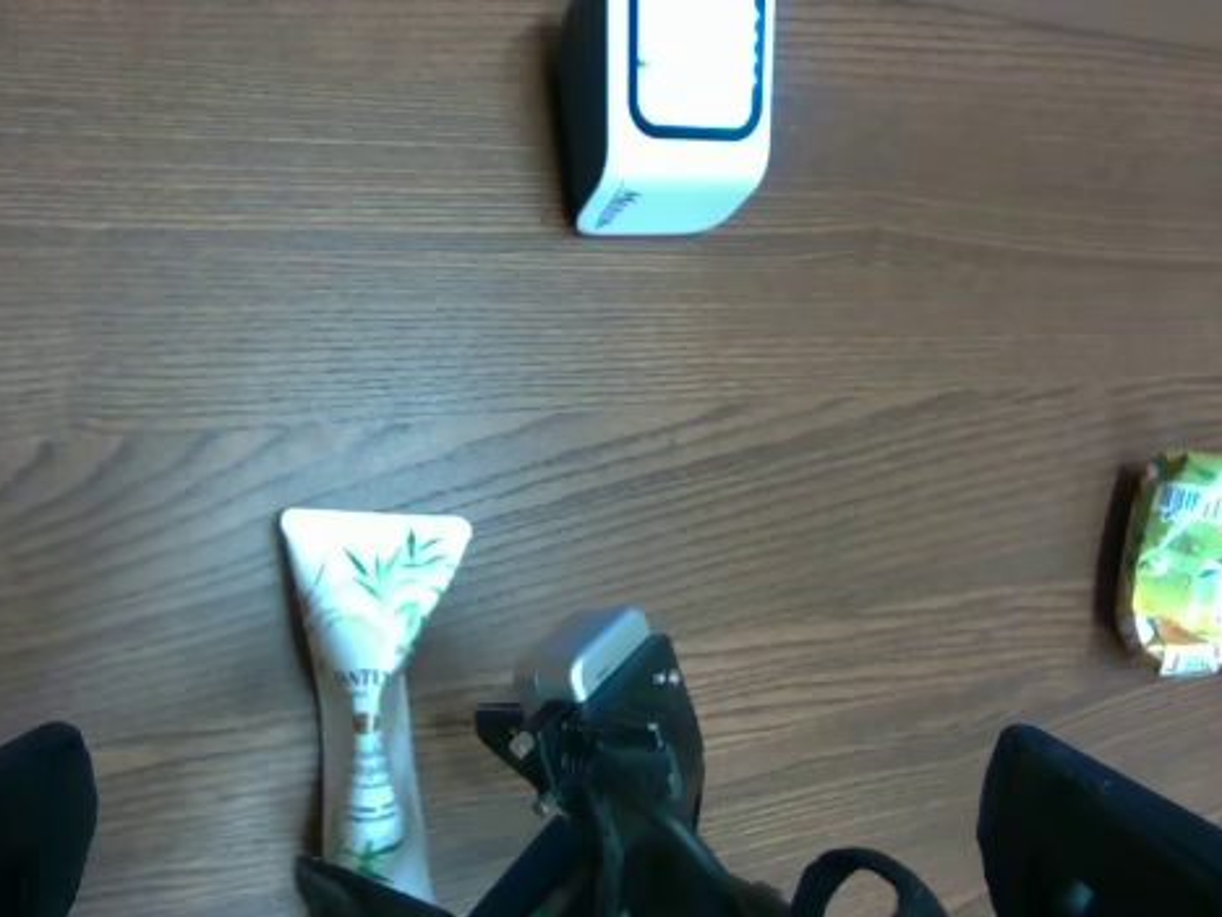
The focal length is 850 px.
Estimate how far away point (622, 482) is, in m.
0.42
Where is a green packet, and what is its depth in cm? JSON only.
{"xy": [1184, 576], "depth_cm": 50.7}
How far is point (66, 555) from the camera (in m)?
0.33
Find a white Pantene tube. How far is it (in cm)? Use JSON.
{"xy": [372, 560], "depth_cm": 36.6}
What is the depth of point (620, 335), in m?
0.43
